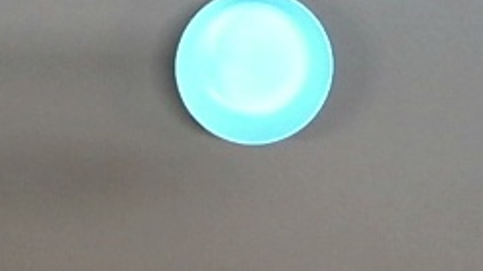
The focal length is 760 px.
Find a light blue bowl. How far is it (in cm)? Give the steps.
Pixel: (254, 65)
Edges: (175, 66), (332, 66)
Size in pixels = 332 − 175 = 157 px
Actual size ≈ 12.5 cm
Distance from the camera = focal length × actual size / size in pixels = 760 × 12.5 / 157 = 60.5 cm
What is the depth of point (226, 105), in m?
0.625
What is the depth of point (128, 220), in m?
0.653
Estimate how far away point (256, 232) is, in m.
0.651
